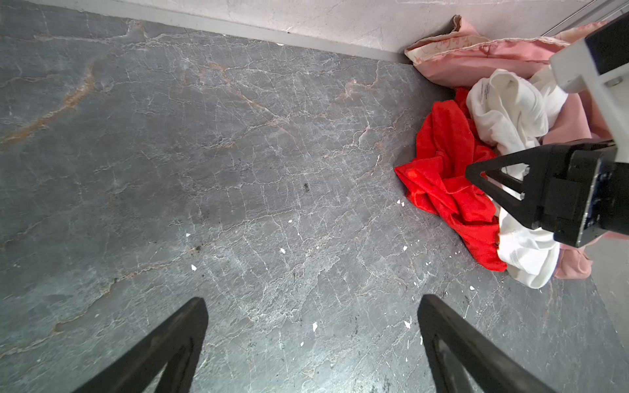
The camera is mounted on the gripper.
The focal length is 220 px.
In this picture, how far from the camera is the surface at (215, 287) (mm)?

173 millimetres

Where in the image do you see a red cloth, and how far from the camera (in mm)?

(446, 177), 279 millimetres

